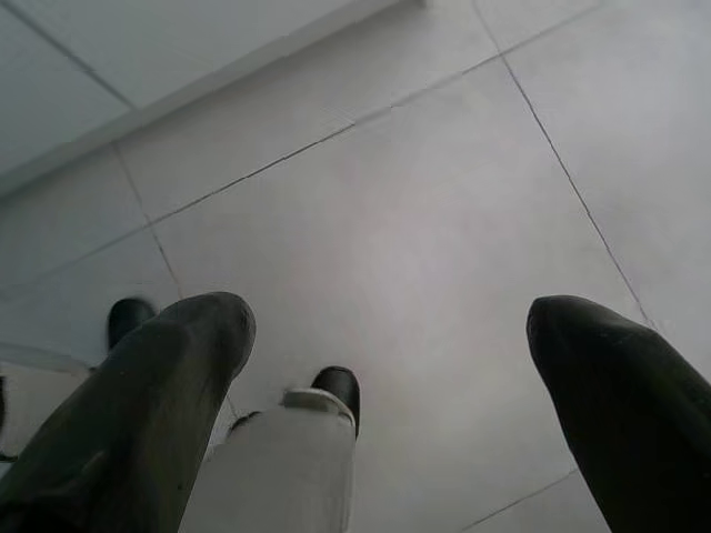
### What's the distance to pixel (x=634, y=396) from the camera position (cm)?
6.5 centimetres

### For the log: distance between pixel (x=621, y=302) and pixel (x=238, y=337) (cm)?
63.0 centimetres

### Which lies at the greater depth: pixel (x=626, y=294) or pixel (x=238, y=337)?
Pixel (x=626, y=294)

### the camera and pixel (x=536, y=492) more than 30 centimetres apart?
Yep

